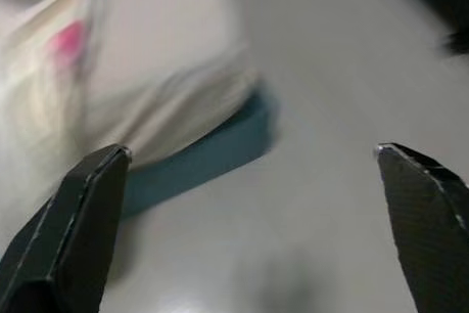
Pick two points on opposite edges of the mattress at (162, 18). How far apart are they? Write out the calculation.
Actual size ≈ 16.9 cm
Edge pixels: (95, 14), (237, 24)
Apparent size = √((237 − 95)² + (24 − 14)²) = 142 px
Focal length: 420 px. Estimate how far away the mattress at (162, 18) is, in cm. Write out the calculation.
Depth = focal length × actual size / apparent size = 420 × 16.9 / 142 = 50.0 cm
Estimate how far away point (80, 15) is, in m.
0.467
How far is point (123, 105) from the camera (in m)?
0.488
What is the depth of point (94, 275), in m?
0.082
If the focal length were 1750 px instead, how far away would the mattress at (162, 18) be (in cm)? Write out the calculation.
Depth = focal length × actual size / apparent size = 1750 × 16.9 / 142 = 208.3 cm
